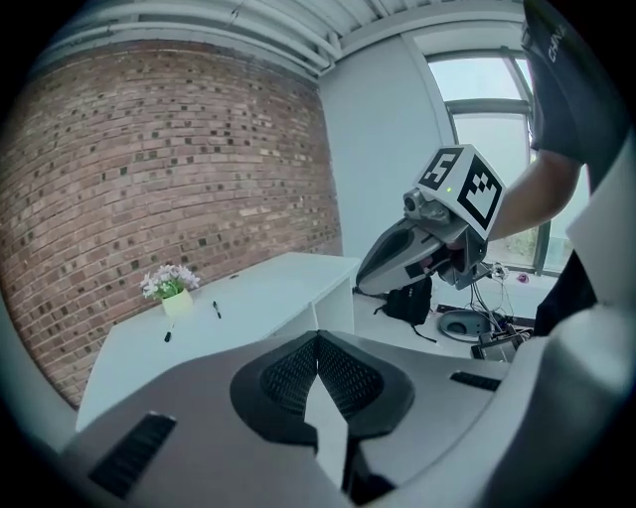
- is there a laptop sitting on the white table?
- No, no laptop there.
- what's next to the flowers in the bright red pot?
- The pot is pale yellow-green, not red.
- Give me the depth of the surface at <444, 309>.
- 113.8 centimetres
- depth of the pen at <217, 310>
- 48.4 centimetres
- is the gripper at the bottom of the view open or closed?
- Looks closed, tips together.
